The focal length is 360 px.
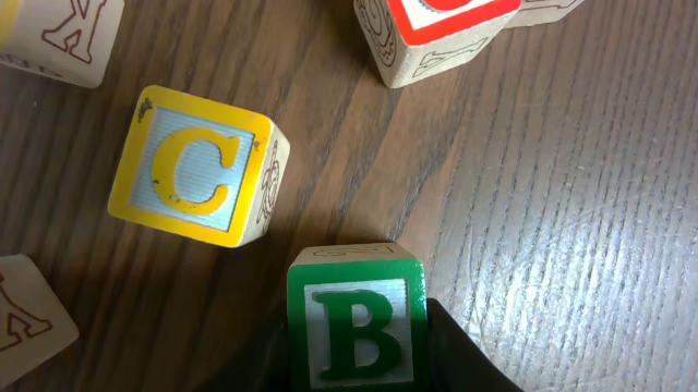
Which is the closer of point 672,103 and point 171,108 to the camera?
point 171,108

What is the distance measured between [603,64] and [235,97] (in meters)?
0.12

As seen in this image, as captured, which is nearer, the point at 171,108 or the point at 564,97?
the point at 171,108

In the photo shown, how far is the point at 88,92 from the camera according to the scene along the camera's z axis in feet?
0.35

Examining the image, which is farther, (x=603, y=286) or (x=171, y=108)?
(x=603, y=286)

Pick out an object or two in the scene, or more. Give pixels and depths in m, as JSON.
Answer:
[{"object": "red-lettered cube", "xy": [437, 32], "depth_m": 0.080}, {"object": "counter", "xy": [567, 218], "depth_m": 0.112}]

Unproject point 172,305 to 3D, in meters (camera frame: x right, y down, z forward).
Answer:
(-0.054, 0.033, 0.105)

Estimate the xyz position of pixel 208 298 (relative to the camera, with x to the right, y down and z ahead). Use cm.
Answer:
(-4.3, 3.1, 10.6)

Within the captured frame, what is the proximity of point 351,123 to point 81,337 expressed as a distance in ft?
0.34

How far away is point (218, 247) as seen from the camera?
0.11m

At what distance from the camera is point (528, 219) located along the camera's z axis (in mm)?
111

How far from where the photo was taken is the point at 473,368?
0.06 meters

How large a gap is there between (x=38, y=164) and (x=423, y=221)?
117 millimetres

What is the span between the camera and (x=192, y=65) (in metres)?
0.11

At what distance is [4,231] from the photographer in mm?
104

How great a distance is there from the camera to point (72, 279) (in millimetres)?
104

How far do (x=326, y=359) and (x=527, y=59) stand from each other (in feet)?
0.35

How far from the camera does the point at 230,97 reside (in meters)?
0.11
